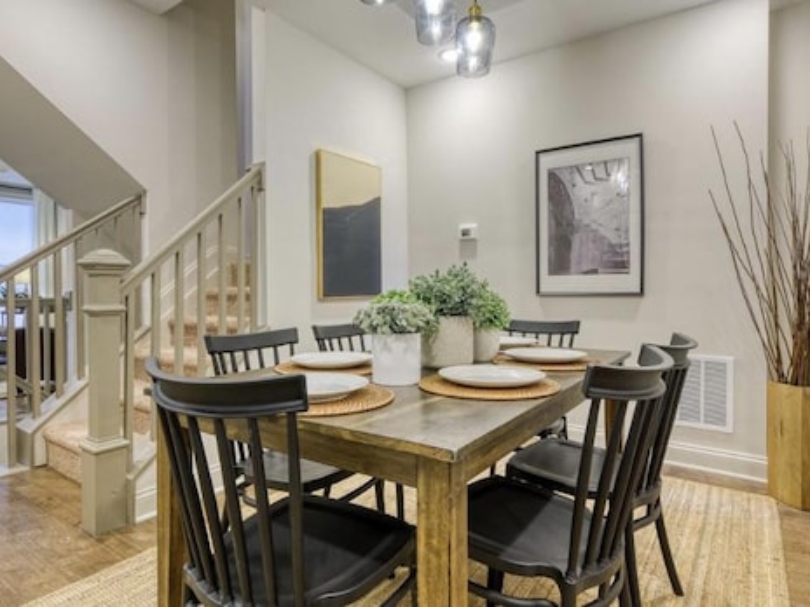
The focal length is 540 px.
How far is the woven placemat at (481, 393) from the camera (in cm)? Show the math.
Opposite edges: (418, 385), (558, 391)
Real size ≈ 37.3 cm
Apparent size = √((558 − 418)² + (391 − 385)²) = 140 px
Depth = focal length × real size / apparent size = 540 × 37.3 / 140 = 143.9 cm
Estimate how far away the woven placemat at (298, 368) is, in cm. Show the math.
Opposite edges: (275, 366), (371, 370)
Real size ≈ 31.7 cm
Apparent size = √((371 − 275)² + (370 − 366)²) = 96 px
Depth = focal length × real size / apparent size = 540 × 31.7 / 96 = 178.3 cm
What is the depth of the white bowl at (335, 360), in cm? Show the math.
Opposite edges: (289, 361), (371, 359)
Real size ≈ 27.9 cm
Apparent size = √((371 − 289)² + (361 − 359)²) = 82 px
Depth = focal length × real size / apparent size = 540 × 27.9 / 82 = 183.7 cm
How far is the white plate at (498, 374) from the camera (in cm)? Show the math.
Opposite edges: (439, 375), (545, 375)
Real size ≈ 30.3 cm
Apparent size = 545 − 439 = 106 px
Depth = focal length × real size / apparent size = 540 × 30.3 / 106 = 154.4 cm
